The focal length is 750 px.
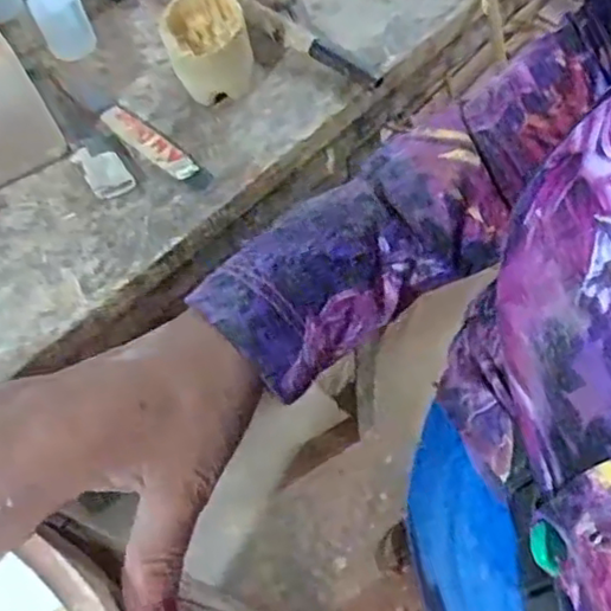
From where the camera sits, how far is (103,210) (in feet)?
1.649

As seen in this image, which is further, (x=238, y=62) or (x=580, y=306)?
(x=238, y=62)

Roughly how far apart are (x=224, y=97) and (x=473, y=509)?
1.155 feet

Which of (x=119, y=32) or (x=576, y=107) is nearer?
(x=576, y=107)

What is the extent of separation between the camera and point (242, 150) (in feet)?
1.681

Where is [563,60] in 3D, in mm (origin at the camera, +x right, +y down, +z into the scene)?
(109, -104, 309)

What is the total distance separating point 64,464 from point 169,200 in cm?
26.2

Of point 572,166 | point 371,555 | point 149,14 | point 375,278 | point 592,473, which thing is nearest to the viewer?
point 592,473

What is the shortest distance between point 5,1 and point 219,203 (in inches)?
9.60

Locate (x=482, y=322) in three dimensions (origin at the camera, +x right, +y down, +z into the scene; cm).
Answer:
(8.1, 0.8, 33.6)

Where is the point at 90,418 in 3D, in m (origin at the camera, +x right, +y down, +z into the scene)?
(-0.074, 0.039, 0.270)

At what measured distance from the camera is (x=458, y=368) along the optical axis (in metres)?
0.342

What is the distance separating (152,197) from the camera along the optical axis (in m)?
0.498

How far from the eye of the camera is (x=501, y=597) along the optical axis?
0.864ft

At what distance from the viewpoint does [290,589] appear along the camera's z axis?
112.9cm

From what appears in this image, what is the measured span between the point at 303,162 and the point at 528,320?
34.4cm

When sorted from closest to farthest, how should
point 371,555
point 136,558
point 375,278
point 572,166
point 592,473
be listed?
point 592,473 → point 572,166 → point 136,558 → point 375,278 → point 371,555

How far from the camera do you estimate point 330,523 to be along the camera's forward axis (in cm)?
117.5

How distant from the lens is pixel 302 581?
44.69 inches

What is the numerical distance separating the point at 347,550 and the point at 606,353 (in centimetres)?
104.8

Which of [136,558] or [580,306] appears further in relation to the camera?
[136,558]

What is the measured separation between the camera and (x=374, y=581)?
114.2 cm

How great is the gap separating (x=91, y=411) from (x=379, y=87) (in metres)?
0.342
